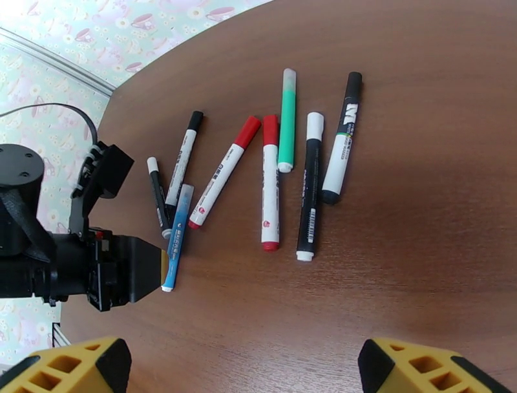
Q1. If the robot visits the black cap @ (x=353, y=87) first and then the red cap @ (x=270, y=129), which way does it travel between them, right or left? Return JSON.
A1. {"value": "left"}

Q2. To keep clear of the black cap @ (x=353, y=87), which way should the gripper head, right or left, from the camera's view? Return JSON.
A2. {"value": "left"}

